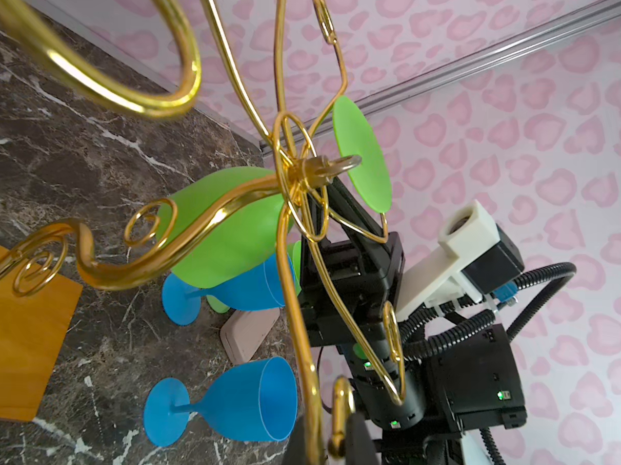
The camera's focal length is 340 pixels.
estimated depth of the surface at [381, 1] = 566 millimeters
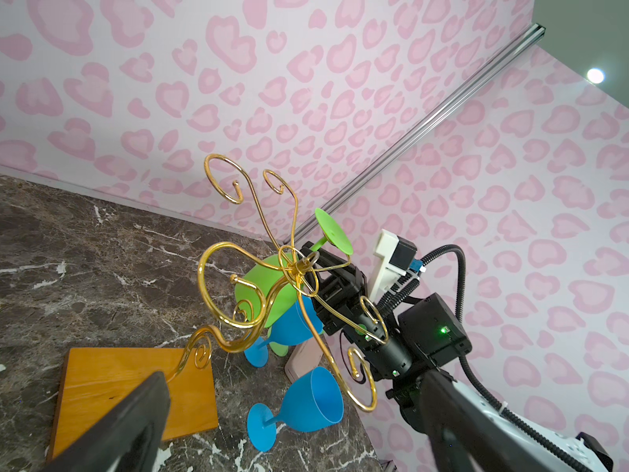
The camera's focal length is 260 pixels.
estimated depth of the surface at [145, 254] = 502 millimeters
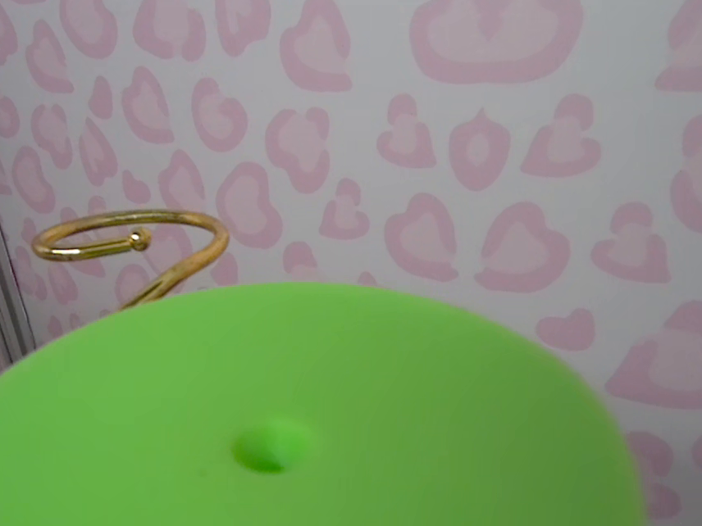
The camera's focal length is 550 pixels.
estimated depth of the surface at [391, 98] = 408 millimeters
